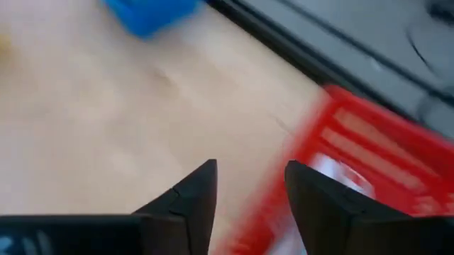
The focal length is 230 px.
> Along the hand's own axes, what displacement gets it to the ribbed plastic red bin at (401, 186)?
The ribbed plastic red bin at (401, 186) is 125 mm to the right, 50 mm down and 59 mm forward.
